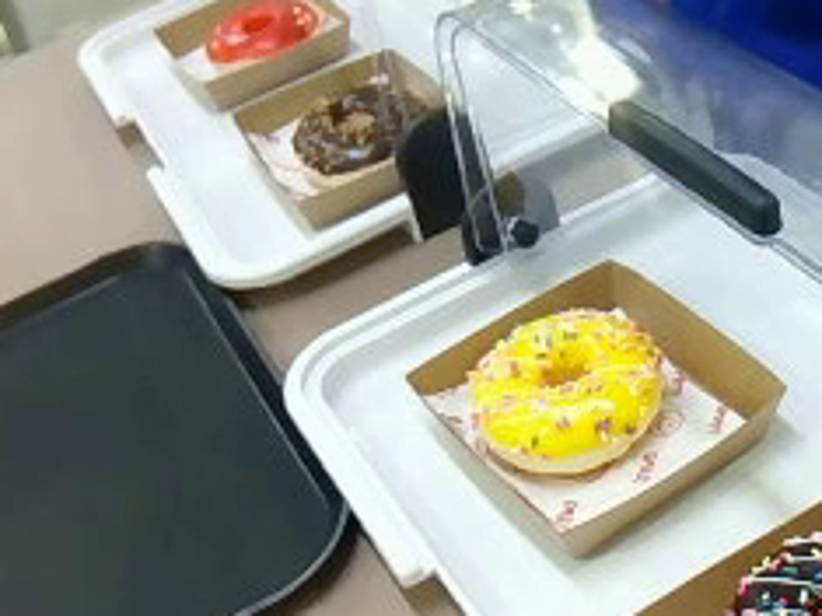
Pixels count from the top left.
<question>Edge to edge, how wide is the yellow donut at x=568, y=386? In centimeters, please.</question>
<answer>9.1</answer>
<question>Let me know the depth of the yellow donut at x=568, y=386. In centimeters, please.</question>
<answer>59.2</answer>
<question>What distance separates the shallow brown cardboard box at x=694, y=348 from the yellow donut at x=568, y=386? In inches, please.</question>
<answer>2.6</answer>
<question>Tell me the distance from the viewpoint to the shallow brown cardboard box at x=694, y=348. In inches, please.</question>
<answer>24.0</answer>
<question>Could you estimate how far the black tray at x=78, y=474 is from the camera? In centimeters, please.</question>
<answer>65.0</answer>
